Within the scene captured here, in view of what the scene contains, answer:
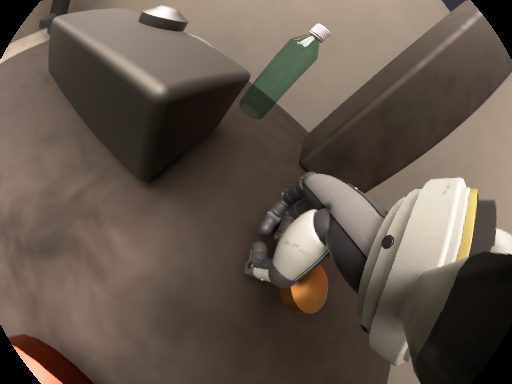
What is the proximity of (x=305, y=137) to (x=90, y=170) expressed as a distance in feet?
1.11

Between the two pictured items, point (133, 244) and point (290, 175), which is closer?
point (133, 244)

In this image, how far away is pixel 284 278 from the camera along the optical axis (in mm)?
84

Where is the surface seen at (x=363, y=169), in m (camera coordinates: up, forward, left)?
(0.034, 0.225, -0.161)

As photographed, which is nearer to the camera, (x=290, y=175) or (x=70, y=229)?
(x=70, y=229)

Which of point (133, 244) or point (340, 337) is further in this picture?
point (340, 337)

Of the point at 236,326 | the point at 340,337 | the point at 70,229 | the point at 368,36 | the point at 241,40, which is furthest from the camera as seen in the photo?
the point at 241,40

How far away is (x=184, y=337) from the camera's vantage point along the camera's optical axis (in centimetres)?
7.6

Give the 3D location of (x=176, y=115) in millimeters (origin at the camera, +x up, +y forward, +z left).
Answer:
(41, 81, 43)

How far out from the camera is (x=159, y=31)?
90 mm

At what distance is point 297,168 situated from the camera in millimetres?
260

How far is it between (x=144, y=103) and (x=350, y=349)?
0.32 m

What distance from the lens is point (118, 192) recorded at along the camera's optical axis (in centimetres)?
9.7

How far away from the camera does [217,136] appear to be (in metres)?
0.19

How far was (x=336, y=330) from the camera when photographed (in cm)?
14.4

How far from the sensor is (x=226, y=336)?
9.0 centimetres

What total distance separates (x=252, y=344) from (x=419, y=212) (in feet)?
0.45

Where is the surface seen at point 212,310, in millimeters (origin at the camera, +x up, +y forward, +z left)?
(-81, 97, 30)

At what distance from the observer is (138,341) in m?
0.06

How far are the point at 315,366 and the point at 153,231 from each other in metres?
0.20

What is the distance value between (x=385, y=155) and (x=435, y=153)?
631mm

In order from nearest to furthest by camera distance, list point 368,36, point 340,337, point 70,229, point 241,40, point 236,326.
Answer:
1. point 70,229
2. point 236,326
3. point 340,337
4. point 368,36
5. point 241,40

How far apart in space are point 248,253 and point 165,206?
76 mm
